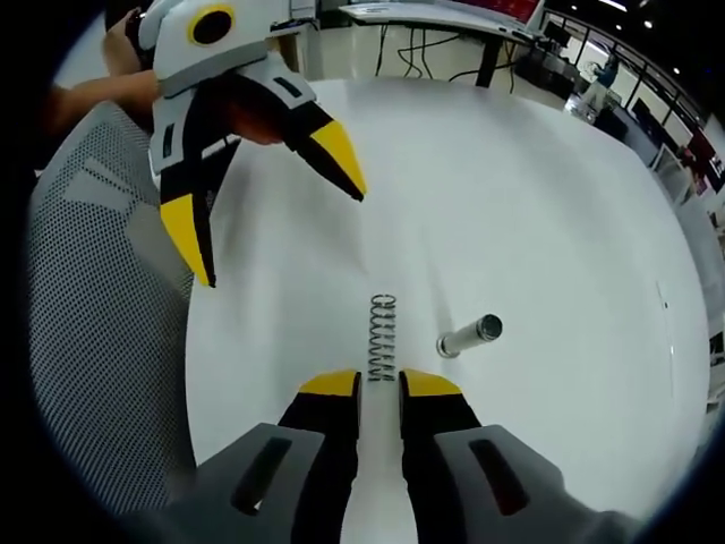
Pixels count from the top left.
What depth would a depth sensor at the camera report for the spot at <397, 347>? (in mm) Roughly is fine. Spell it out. One hundred forty millimetres.
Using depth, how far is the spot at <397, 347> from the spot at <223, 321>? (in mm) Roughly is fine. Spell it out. One hundred twenty-two millimetres.
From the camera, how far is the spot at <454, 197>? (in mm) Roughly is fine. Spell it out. One hundred ninety-six millimetres.
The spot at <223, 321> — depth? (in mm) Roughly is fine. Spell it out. One hundred forty-five millimetres.
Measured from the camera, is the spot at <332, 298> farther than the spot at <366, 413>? Yes.
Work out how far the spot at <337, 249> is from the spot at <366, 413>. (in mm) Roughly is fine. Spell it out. One hundred eleven millimetres.
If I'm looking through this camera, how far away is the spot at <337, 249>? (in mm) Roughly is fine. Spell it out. One hundred seventy-one millimetres.
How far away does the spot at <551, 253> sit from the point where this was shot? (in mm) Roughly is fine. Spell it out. One hundred seventy-two millimetres.
